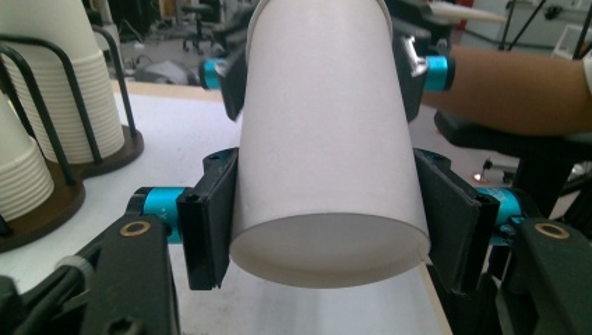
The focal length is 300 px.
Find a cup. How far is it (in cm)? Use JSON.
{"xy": [321, 140], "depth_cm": 7.8}
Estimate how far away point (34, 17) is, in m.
0.24
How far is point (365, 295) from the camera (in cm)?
21.9
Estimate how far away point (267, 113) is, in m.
0.09
